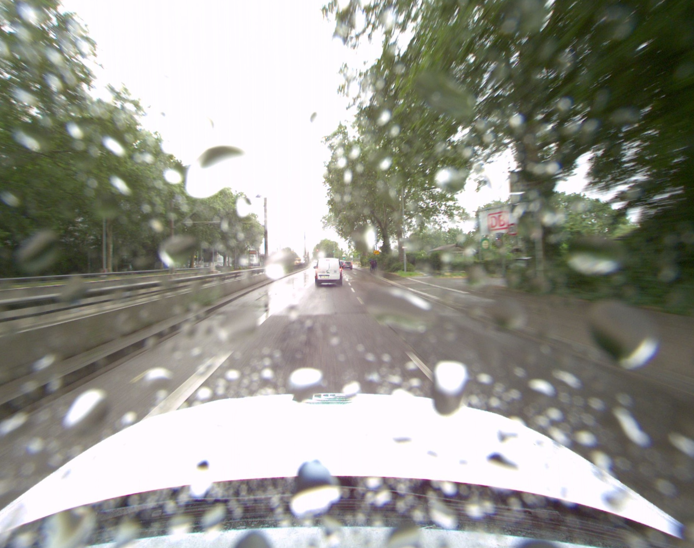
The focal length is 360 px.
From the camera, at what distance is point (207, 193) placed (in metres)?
57.5

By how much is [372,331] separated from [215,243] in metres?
74.6

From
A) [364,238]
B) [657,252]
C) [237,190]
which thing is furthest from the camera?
[237,190]

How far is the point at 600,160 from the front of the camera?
8.48 meters

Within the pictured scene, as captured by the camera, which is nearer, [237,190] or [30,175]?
[30,175]

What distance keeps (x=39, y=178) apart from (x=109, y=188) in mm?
17474

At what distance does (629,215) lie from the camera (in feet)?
38.8

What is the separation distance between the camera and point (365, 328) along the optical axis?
7924 millimetres

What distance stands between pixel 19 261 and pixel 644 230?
58.1 meters

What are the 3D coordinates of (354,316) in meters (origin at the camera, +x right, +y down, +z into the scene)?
(0.15, 1.14, 9.97)

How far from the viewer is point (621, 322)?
27.4ft

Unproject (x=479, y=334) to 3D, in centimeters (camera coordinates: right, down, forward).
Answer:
(272, 124, 792)

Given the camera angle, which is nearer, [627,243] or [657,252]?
[657,252]

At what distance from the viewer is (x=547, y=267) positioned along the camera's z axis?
49.7 ft

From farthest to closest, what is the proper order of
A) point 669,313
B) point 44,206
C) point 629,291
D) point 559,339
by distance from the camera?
1. point 44,206
2. point 629,291
3. point 669,313
4. point 559,339

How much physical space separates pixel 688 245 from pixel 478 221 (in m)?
24.0

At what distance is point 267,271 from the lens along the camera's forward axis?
29354mm

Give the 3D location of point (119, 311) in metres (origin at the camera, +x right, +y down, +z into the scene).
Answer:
(-4.30, 0.71, 6.43)

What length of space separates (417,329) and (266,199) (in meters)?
24.0

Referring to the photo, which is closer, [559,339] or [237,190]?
[559,339]

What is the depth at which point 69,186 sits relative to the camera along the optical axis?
35840 mm

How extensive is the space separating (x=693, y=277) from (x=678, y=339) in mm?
4118

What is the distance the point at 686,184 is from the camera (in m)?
8.39
